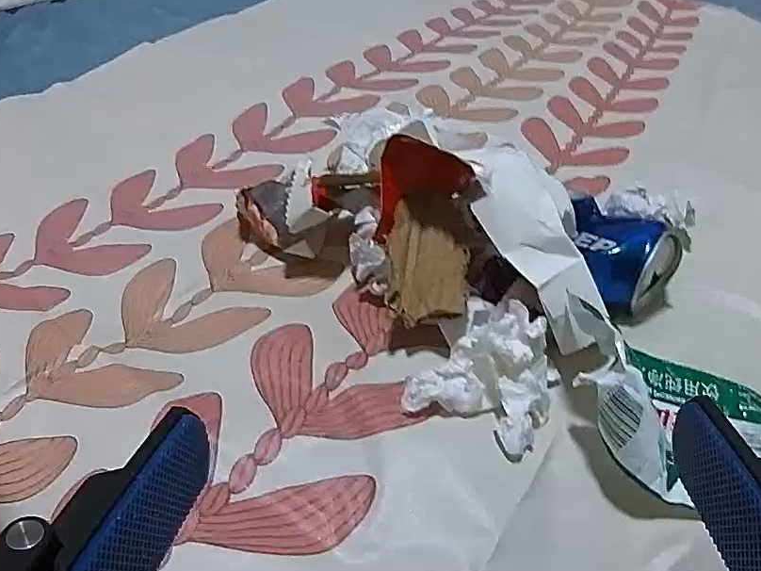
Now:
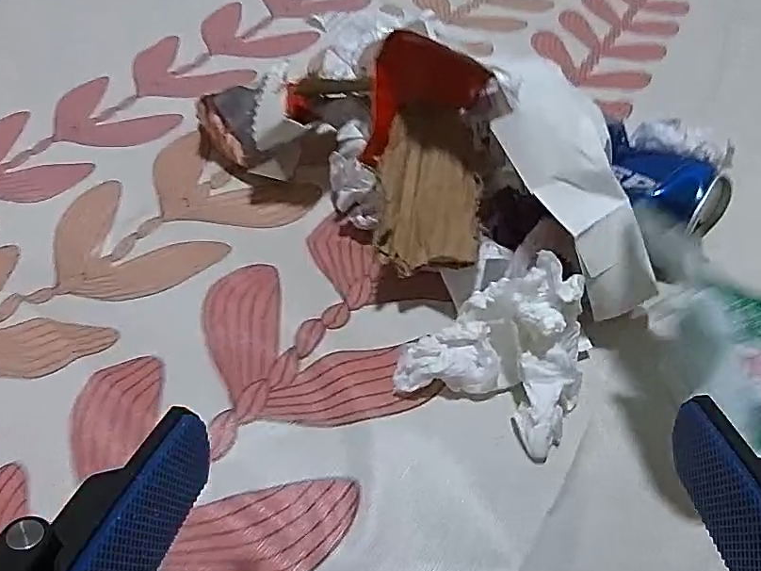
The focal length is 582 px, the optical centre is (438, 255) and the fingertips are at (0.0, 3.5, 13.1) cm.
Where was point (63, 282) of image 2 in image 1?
[132, 338]
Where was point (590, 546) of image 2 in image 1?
[559, 525]
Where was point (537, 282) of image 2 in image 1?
[509, 324]
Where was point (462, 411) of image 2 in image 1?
[455, 425]
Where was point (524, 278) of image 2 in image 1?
[499, 322]
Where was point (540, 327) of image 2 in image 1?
[511, 357]
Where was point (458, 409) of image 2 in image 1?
[452, 424]
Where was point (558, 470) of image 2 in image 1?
[531, 467]
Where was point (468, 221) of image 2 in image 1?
[458, 283]
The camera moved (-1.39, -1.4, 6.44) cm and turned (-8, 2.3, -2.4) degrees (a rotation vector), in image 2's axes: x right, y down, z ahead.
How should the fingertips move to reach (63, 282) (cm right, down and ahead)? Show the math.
Match in image 1: (132, 338)
Lens distortion: too large to triangulate
Estimated depth ≈ 22.7 cm
Right of the camera ≈ -17.2 cm
Down from the camera ≈ 1.2 cm
Offset = (right, down, depth) − fingertips = (-17.2, 1.2, 22.7) − (0.0, 3.5, 13.1) = (-17.2, -2.3, 9.6) cm
Between the fingers? no
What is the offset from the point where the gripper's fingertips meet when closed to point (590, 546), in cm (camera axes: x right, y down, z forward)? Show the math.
Match in image 1: (559, 525)
Lens distortion: large, but it has little effect on this depth
Corrected for the turn = (559, 525) rotated by (8, -2.3, 2.4) degrees = (520, 434)
Parallax in y = 434 − 546 = -112 px
Pixels from centre = 434 − 255 = 179 px
Depth = (focal length × move down − pixels from centre × move ahead) ÷ parallax = (582 × (-1.4) − 179 × 6.44) ÷ (-112) = (-814.8 − 1152.76) ÷ (-112) = -1967.56 ÷ (-112) = 17.6 cm
Right of the camera ≈ 5.2 cm
Down from the camera ≈ 10.0 cm
Offset = (right, down, depth) − fingertips = (5.2, 10.0, 17.6) − (0.0, 3.5, 13.1) = (5.2, 6.5, 4.5) cm
Between the fingers? no
